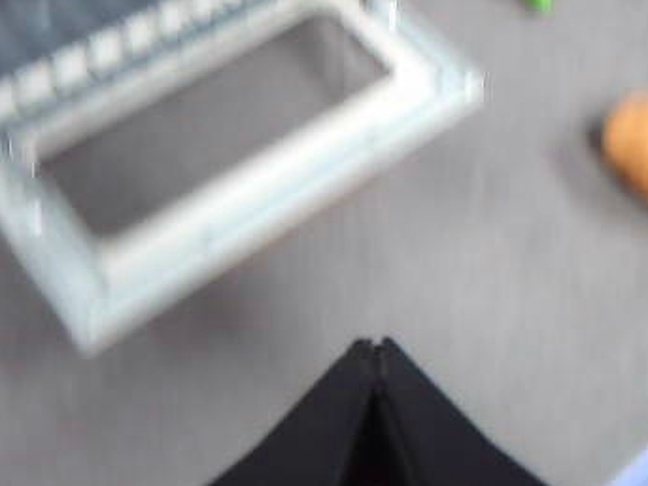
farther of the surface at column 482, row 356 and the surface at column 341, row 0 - The surface at column 341, row 0.
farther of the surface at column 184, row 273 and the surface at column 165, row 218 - The surface at column 165, row 218.
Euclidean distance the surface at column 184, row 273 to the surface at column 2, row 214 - 11.5 centimetres.
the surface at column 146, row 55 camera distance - 55.9 centimetres.
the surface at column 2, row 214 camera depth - 50.8 centimetres.
